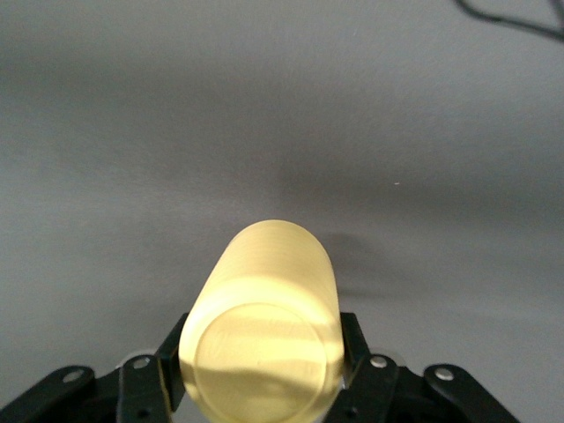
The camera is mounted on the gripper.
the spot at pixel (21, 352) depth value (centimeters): 27.0
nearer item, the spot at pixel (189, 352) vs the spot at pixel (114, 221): spot at pixel (189, 352)
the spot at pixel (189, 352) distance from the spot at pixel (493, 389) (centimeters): 24.7
